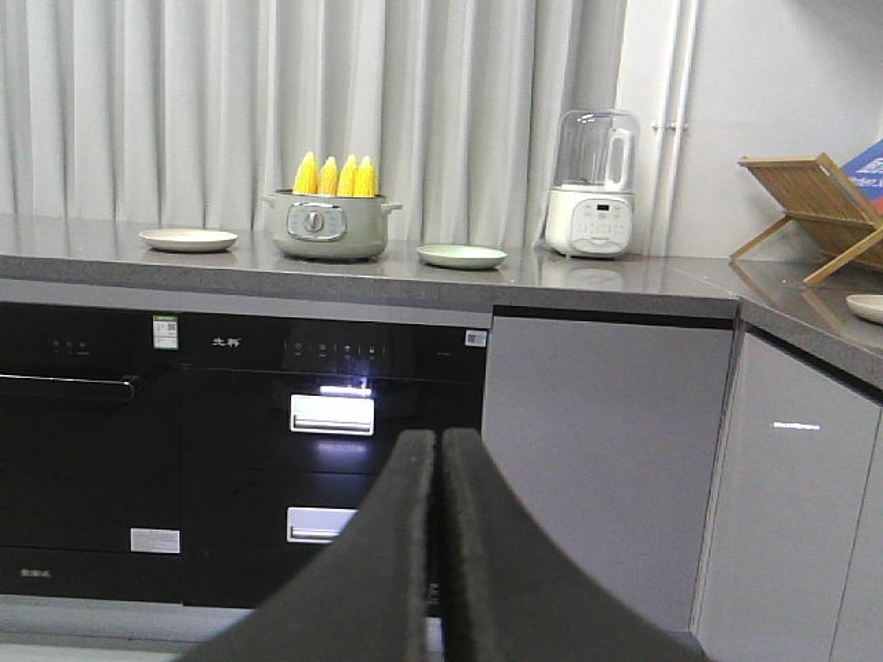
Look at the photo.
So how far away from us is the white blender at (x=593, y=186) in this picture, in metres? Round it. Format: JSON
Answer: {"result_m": 1.70}
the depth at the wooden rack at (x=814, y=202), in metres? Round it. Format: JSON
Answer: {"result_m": 1.59}
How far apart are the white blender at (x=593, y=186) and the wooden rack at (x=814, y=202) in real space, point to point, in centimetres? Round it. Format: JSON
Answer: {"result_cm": 50}
